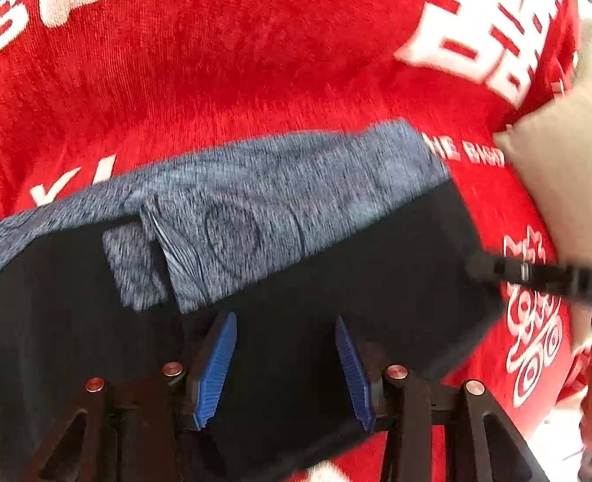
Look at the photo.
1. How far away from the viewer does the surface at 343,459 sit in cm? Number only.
12.0
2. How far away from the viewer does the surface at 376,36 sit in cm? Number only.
15.4
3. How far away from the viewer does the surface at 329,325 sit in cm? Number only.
14.1
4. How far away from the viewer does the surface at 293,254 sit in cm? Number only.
15.1
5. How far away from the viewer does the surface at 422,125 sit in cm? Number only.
25.3
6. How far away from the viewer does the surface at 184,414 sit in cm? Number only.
6.2
